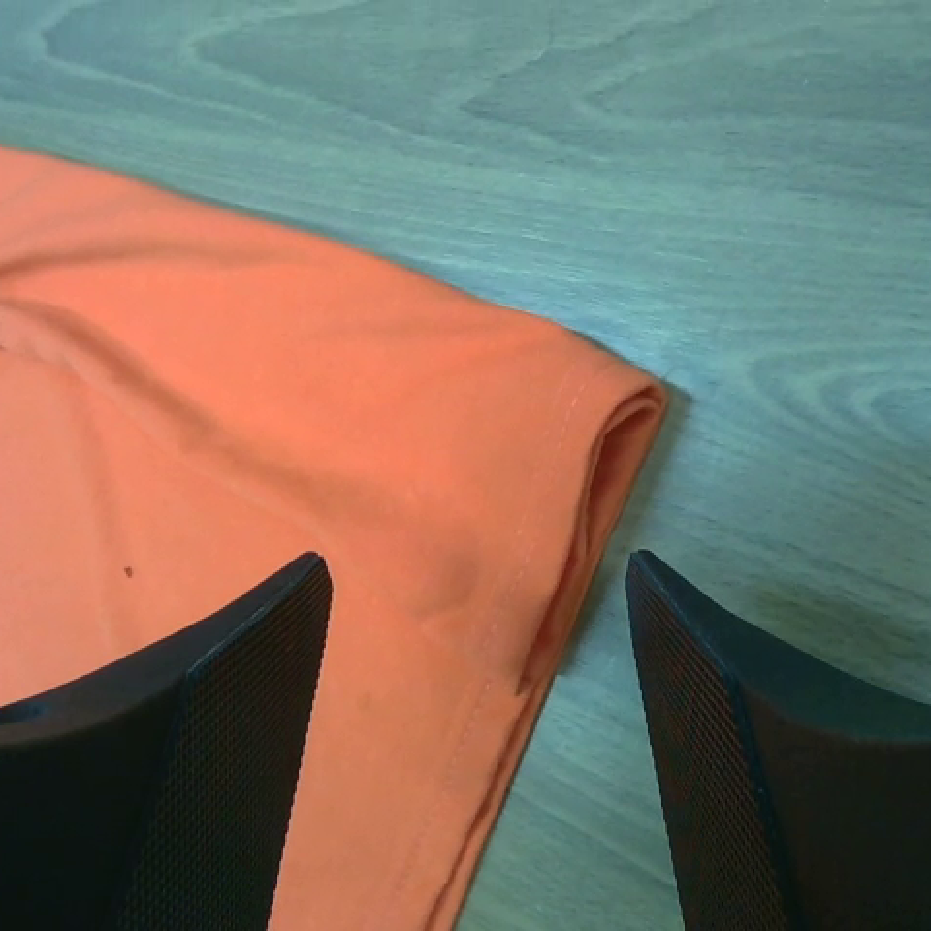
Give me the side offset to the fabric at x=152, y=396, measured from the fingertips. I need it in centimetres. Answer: 12.1 cm to the left.
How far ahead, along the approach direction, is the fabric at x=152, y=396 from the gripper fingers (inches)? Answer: 4.6 in.
